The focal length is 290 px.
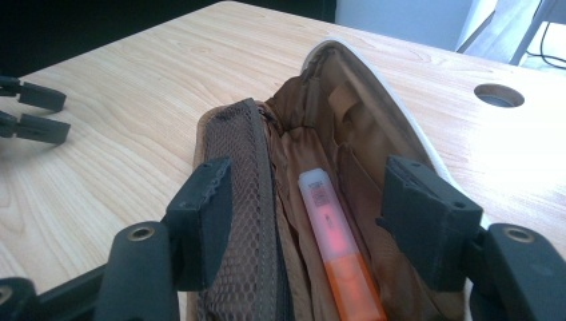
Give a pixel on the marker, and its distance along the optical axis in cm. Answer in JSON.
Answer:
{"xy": [337, 244], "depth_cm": 19.5}

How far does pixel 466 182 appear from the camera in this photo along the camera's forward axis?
0.243 m

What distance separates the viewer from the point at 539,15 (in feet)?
4.412

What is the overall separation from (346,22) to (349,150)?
74.78 inches

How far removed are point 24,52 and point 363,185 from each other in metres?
0.648

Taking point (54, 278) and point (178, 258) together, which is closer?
point (178, 258)

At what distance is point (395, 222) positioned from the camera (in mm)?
92

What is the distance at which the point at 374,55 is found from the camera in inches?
16.36

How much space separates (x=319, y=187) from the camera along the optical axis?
0.233m

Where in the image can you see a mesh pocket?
(236, 201)

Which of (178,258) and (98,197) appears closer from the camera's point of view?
(178,258)

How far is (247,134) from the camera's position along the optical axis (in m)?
0.211

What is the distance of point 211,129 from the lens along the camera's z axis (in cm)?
23.5

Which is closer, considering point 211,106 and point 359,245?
point 359,245

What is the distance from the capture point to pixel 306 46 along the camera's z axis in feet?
1.472

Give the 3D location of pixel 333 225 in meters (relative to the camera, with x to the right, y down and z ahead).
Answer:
(0.036, 0.046, 0.206)

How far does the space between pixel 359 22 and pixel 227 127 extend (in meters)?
1.846

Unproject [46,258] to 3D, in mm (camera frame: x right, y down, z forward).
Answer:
(-175, 73, 213)

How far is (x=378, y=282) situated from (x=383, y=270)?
0.011 meters
